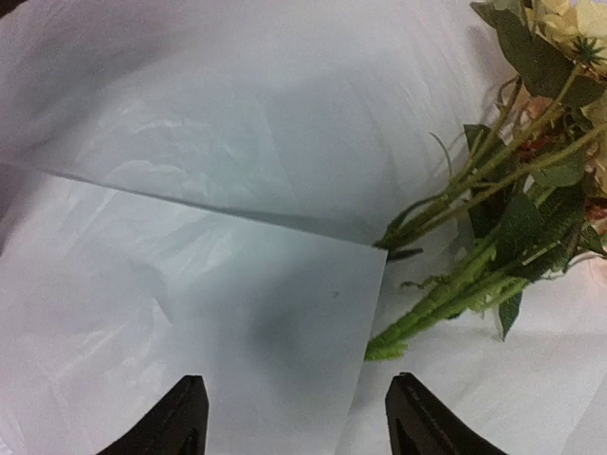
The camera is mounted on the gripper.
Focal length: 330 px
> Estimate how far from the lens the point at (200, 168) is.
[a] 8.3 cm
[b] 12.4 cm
[b] 12.4 cm
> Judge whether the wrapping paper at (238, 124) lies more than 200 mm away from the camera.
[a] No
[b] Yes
[a] No
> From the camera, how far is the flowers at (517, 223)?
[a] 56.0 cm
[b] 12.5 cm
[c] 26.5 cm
[b] 12.5 cm
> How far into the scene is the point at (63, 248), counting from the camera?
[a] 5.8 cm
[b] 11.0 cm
[b] 11.0 cm
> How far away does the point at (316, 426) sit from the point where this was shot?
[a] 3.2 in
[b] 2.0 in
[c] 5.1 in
[c] 5.1 in
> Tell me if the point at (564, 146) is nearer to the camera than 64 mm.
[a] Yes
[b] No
[b] No
